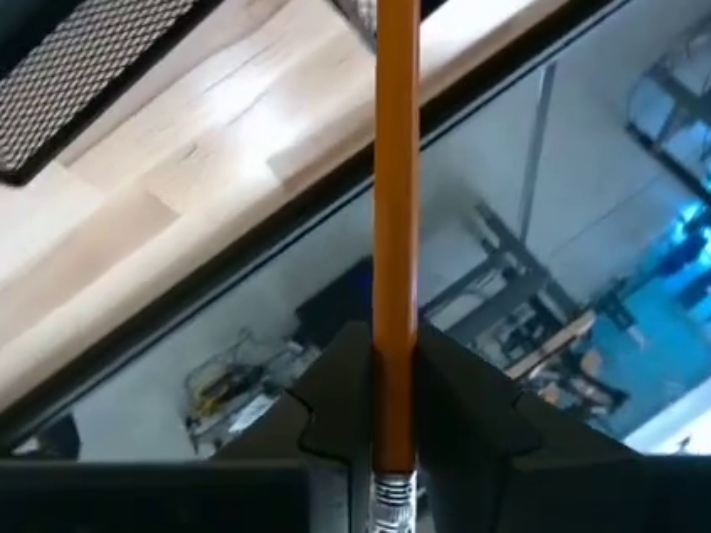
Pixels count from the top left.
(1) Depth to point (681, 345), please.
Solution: about 3.41 meters
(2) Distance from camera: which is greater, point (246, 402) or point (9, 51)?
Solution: point (246, 402)
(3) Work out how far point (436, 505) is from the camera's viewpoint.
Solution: about 0.09 meters
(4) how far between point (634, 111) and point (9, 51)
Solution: about 3.43 meters
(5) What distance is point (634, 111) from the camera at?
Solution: about 3.06 meters
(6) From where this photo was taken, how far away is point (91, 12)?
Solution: about 0.18 meters
